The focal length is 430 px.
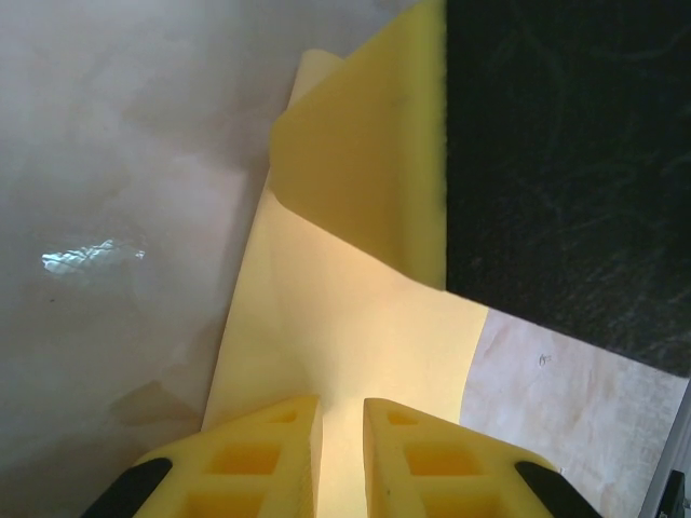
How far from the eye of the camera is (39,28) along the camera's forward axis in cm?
6.1

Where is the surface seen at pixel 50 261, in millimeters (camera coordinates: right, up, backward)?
(-44, 0, -64)

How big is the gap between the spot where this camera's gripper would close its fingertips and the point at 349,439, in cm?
2.1

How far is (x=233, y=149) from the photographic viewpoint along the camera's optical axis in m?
0.083

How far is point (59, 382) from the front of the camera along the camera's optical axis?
0.214 feet

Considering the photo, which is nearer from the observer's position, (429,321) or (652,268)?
(652,268)

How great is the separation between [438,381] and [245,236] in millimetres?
84

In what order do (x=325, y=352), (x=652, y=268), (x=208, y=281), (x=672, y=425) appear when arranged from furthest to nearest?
1. (x=672, y=425)
2. (x=325, y=352)
3. (x=208, y=281)
4. (x=652, y=268)

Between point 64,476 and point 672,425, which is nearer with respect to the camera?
point 64,476

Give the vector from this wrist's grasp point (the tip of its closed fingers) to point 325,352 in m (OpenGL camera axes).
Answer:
(-0.004, 0.013, -0.009)

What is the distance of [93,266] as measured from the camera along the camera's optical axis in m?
0.068

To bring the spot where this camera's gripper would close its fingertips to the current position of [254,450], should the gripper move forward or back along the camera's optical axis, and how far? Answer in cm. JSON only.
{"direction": "back", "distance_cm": 2.2}

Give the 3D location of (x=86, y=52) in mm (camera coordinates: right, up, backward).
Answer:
(-39, 33, -65)

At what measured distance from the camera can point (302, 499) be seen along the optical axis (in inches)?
2.60

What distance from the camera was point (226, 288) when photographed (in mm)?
84

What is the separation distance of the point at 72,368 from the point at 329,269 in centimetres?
5.6

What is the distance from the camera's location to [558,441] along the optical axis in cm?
21.4

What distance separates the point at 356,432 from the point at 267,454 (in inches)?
1.80

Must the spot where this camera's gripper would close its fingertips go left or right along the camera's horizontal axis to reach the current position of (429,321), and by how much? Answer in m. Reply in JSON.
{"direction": "right", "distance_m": 0.027}

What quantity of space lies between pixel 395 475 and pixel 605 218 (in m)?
0.044

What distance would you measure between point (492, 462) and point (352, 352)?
0.164ft

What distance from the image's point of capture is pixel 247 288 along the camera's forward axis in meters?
0.087

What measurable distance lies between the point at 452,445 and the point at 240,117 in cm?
7.2

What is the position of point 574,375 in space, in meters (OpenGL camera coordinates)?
(0.127, -0.060, -0.226)

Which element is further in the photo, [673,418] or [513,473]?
[673,418]

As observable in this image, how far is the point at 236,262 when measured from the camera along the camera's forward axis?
85mm

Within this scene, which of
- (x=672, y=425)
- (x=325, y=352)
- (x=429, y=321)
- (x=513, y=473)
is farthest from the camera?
(x=672, y=425)
